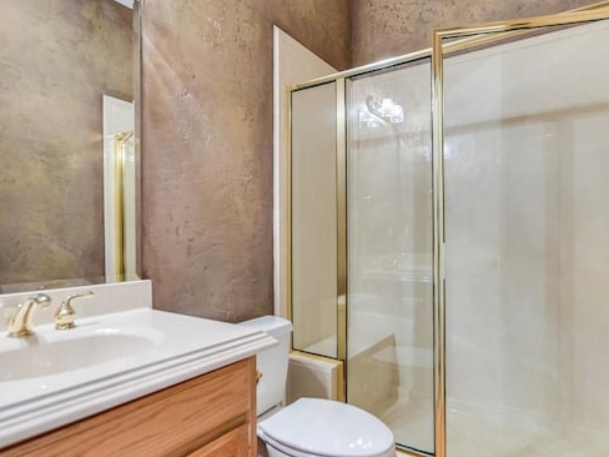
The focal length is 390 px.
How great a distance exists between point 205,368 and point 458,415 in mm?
1664

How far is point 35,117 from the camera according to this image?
1.06m

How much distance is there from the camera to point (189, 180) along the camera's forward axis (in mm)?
1404

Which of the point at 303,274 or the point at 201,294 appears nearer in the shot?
the point at 201,294

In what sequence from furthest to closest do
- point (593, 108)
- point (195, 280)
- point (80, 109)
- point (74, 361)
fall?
point (593, 108)
point (195, 280)
point (80, 109)
point (74, 361)

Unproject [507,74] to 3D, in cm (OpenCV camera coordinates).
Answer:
(103, -78, 197)

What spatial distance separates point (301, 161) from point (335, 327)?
867 mm

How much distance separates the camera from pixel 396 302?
209cm

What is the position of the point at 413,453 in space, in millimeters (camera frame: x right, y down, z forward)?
(467, 962, 1642)

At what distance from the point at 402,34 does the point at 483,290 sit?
152 cm

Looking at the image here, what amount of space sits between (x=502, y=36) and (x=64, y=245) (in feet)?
5.84

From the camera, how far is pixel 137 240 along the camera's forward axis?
124 cm

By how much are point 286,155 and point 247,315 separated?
759 mm

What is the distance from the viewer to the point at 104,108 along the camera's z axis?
119cm

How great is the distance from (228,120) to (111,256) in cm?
70

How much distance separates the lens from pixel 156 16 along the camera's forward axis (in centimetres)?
131

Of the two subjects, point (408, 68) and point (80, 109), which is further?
point (408, 68)

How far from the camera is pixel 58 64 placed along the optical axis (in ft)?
3.61

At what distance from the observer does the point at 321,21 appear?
7.06 feet

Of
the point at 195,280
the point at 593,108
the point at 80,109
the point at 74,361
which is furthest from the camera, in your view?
the point at 593,108

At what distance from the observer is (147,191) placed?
127 centimetres

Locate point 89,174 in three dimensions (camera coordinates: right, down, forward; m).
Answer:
(-0.63, -0.16, 1.16)

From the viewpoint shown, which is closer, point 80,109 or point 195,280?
point 80,109
